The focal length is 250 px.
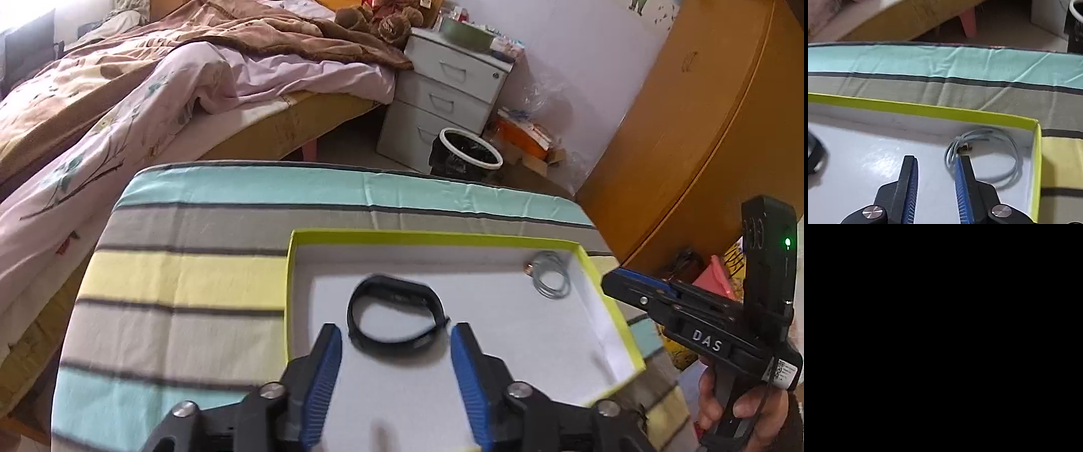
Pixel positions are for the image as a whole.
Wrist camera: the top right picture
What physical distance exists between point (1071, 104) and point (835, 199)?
225mm

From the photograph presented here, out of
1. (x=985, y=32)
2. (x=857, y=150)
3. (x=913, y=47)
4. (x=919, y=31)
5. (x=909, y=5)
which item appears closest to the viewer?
(x=857, y=150)

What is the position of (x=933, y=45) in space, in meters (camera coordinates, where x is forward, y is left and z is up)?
(0.285, 0.014, 0.078)

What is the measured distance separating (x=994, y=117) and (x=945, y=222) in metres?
0.08

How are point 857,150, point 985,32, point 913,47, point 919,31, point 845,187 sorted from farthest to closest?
point 985,32 > point 919,31 > point 913,47 > point 857,150 > point 845,187

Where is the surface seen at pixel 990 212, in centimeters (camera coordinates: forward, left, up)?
(7.7, -1.5, -3.3)

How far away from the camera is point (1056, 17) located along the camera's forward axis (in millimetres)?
1023

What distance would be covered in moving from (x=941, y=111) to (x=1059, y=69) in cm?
13.8

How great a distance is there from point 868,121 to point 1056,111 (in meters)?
0.17

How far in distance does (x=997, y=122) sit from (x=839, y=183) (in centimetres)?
14.0

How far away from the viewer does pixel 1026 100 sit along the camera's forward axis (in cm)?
22.4

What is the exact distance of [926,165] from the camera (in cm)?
19.5

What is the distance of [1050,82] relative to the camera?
23.2 centimetres

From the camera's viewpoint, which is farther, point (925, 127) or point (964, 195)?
point (925, 127)

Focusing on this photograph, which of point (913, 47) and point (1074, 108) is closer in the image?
point (1074, 108)

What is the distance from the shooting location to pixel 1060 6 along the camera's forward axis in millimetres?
968

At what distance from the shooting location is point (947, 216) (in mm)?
167

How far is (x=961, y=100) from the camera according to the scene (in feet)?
0.77

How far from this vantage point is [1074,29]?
75.5 centimetres

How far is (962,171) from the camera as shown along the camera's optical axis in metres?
0.11

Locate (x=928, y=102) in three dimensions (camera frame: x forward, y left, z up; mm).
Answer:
(240, 16, 9)

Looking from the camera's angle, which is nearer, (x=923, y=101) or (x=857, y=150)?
(x=857, y=150)

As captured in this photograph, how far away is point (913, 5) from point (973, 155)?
2.221ft
